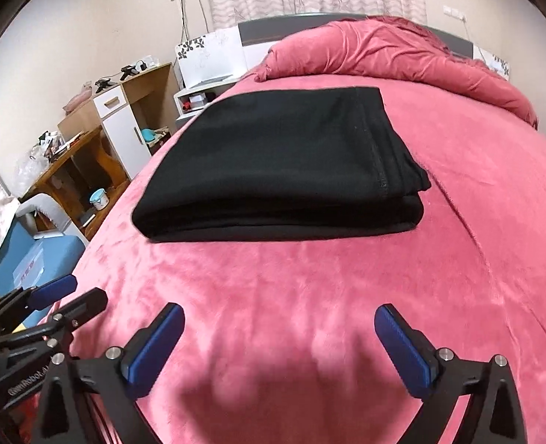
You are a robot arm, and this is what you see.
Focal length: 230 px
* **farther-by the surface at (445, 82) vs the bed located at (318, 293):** 19.9 in
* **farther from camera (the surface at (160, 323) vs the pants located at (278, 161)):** The pants located at (278, 161)
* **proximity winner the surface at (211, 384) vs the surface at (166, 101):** The surface at (211, 384)
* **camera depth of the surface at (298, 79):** 32.5 in
